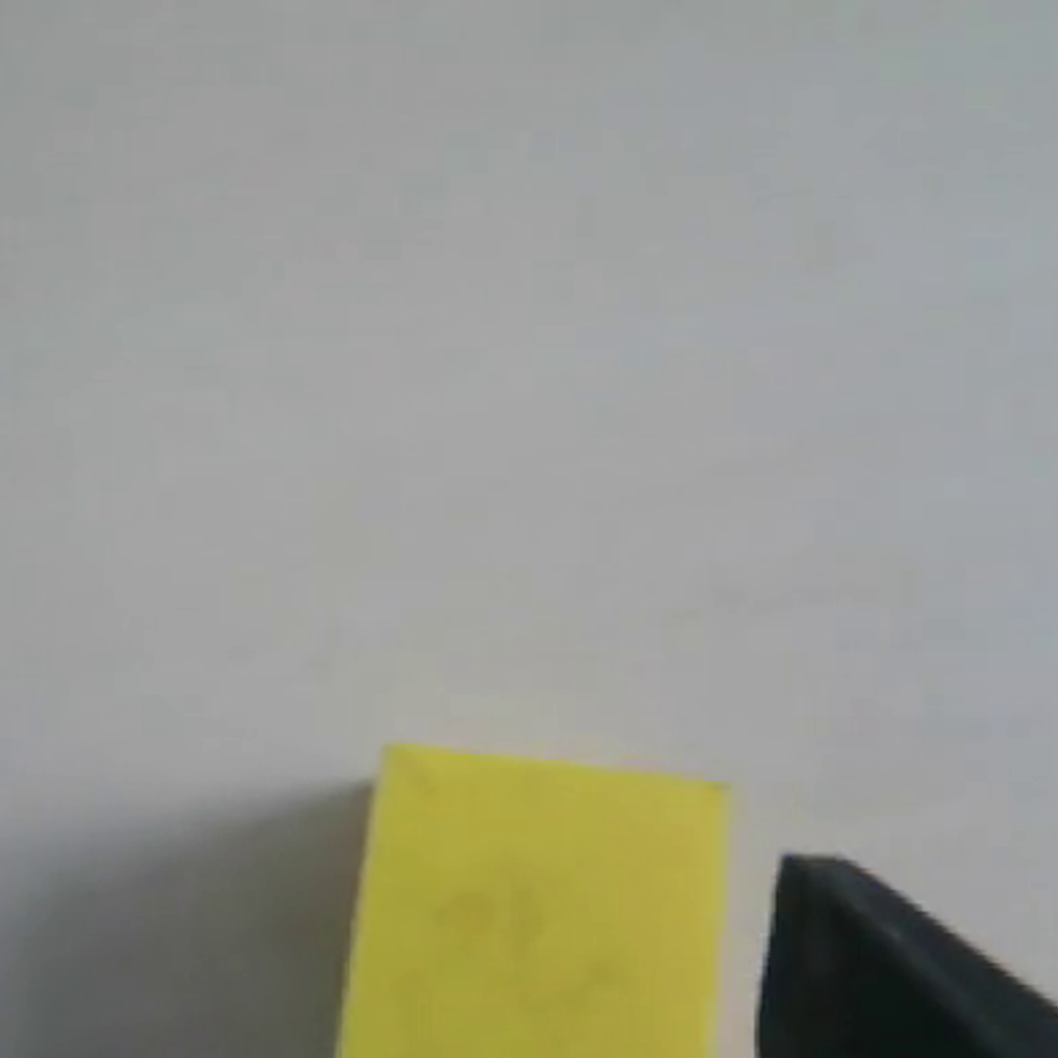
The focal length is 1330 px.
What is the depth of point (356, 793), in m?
0.286
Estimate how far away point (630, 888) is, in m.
0.220
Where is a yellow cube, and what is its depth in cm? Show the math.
Pixel: (541, 896)
Edges: (357, 926), (717, 971)
Size in pixels = sqrt((717 - 357)^2 + (971 - 926)^2) = 363 px
True size ≈ 5.9 cm
Distance from the camera = focal length * true size / size in pixels = 1330 * 5.9 / 363 = 21.6 cm
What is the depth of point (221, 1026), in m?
0.277
